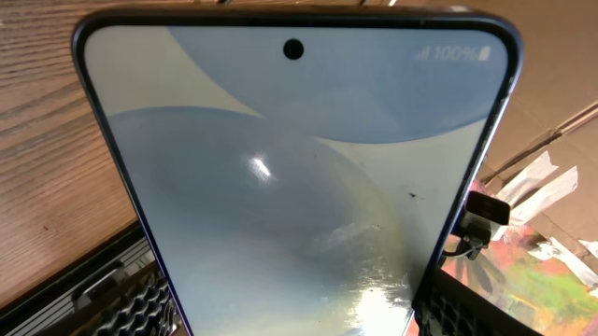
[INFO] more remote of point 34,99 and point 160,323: Point 34,99.
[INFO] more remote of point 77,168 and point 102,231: Point 102,231.
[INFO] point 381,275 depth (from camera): 3.3in.
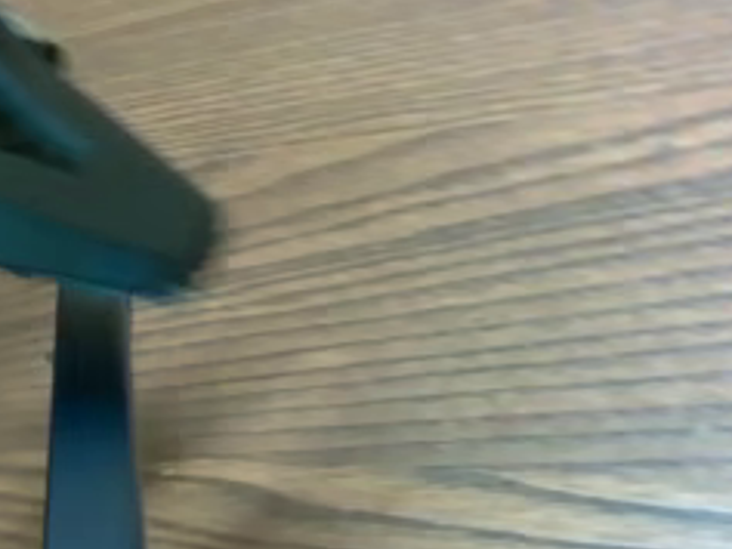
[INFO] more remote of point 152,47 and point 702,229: Point 152,47.
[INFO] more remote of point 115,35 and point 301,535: Point 115,35.
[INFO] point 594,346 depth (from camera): 10.7in.
